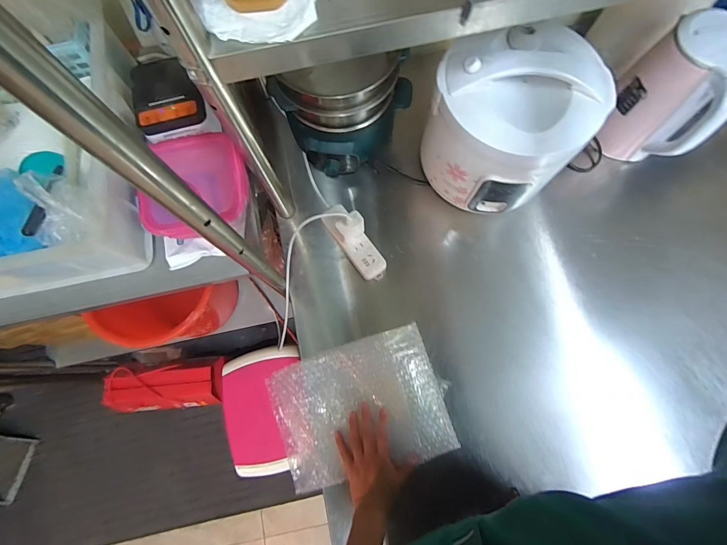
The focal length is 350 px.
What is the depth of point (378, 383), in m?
0.61
